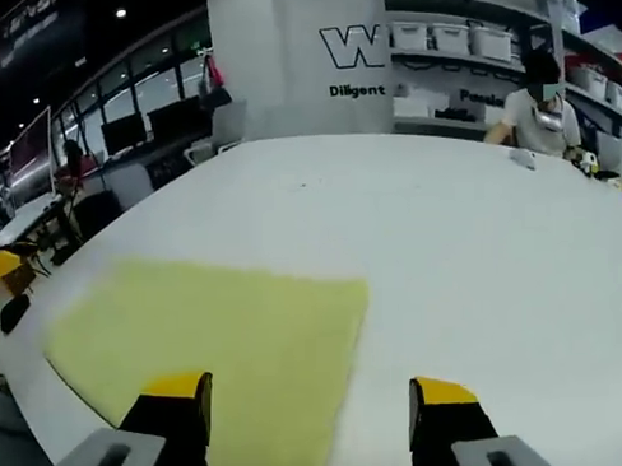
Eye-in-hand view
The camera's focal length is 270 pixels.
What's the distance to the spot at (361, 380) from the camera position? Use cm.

Approximately 18 cm.

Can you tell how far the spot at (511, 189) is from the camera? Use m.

Somewhere near 0.46 m.

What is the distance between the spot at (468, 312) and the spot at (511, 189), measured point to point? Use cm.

Looks like 42 cm.

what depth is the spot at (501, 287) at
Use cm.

Around 24 cm.

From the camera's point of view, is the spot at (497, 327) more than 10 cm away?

yes

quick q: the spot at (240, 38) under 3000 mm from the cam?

yes

